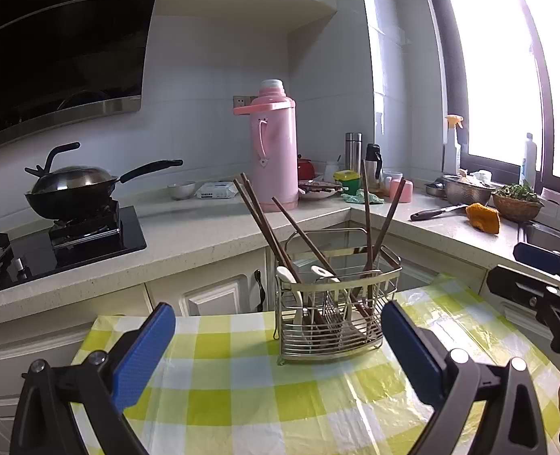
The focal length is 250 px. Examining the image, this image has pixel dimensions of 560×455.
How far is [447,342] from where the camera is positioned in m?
0.314

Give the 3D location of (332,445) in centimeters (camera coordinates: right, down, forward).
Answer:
(5.9, 23.9, 19.2)

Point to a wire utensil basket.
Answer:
(335,324)

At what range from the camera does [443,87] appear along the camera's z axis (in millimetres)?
835

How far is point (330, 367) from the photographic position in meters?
0.307

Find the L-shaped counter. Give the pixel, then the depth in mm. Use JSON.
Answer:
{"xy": [198, 227], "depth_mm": 592}

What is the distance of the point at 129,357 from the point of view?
6.7 centimetres

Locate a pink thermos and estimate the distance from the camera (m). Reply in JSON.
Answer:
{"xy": [274, 146], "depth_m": 0.633}

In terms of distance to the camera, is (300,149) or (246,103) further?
(300,149)

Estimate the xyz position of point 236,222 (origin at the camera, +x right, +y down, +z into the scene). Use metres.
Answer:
(-0.108, -0.012, 0.614)

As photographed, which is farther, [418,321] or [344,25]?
[344,25]

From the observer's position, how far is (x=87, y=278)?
0.347 m

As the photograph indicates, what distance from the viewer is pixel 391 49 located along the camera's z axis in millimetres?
806

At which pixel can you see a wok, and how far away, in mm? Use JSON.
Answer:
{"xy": [73, 191], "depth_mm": 440}

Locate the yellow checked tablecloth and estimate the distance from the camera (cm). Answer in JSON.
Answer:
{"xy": [271, 413], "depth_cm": 23.9}

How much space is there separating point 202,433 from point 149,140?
984 mm

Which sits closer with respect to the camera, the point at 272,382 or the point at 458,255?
the point at 272,382

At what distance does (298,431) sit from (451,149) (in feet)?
3.815

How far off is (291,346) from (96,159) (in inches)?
37.45

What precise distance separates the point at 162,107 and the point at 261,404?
1032 mm

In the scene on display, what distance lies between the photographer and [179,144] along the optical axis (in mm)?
942

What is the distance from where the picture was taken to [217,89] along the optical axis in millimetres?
958
